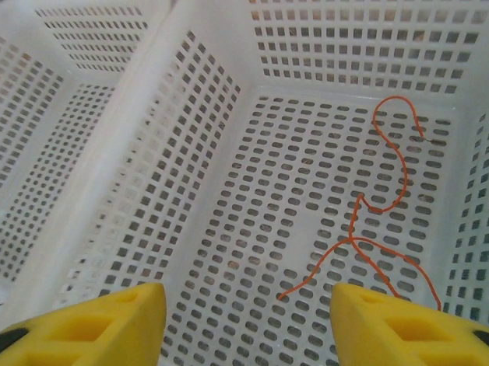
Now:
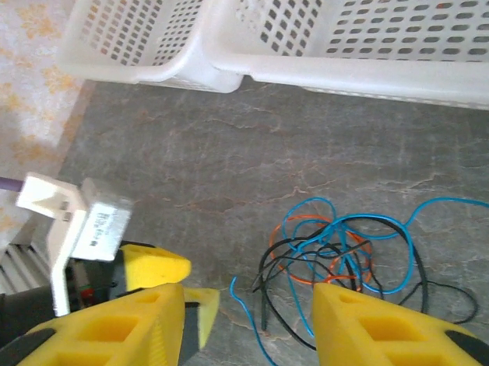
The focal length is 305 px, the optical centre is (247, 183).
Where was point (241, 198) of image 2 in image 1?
out of view
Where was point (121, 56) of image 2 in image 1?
out of view
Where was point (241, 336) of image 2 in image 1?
out of view
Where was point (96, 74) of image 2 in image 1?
out of view
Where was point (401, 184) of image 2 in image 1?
out of view
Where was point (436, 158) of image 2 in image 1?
out of view
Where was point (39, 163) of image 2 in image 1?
out of view
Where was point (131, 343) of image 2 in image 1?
on the gripper
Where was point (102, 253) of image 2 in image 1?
out of view
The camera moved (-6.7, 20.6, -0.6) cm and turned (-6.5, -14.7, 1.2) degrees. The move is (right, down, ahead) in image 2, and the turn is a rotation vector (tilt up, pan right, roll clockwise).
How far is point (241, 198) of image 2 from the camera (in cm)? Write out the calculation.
Match in image 1: out of view, so can't triangulate
Depth by eye ≈ 30.0 cm
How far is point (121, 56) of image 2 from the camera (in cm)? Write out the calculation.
Match in image 1: out of view, so can't triangulate
Depth by eye ≈ 42.1 cm
